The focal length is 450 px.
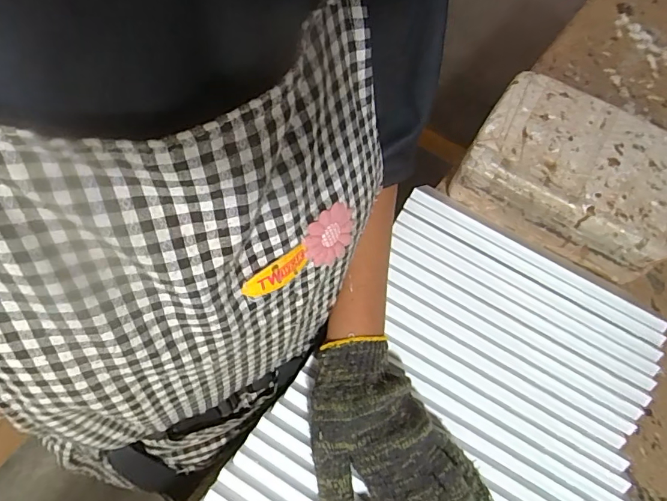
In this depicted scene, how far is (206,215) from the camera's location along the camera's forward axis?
0.190 metres

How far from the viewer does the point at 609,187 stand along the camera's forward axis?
0.467 meters

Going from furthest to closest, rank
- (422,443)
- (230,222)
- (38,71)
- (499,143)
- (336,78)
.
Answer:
(499,143), (422,443), (336,78), (230,222), (38,71)

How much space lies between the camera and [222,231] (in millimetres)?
197

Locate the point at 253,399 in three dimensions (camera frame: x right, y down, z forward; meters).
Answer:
(-0.071, 0.132, 0.402)

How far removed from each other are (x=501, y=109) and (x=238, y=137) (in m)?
0.449

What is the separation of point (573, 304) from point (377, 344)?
0.667 feet

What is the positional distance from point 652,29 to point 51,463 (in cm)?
151.5

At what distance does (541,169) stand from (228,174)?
419 millimetres

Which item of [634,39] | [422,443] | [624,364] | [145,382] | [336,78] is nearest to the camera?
[336,78]

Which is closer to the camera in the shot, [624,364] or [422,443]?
[422,443]

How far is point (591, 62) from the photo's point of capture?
2.223ft

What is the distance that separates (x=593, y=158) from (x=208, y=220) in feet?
1.499

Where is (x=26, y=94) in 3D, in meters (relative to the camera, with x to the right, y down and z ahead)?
(-0.094, -0.048, 0.144)

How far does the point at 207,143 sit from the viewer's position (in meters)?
0.163

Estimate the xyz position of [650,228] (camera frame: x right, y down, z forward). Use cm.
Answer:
(31.1, -2.1, 43.7)

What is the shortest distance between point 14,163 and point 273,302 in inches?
5.78

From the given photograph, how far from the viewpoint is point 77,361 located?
209mm

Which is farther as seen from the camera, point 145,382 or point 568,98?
point 568,98

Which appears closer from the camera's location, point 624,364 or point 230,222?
point 230,222

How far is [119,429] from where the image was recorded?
0.296 m

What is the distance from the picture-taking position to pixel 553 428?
0.383 metres

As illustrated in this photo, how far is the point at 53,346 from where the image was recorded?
7.88 inches
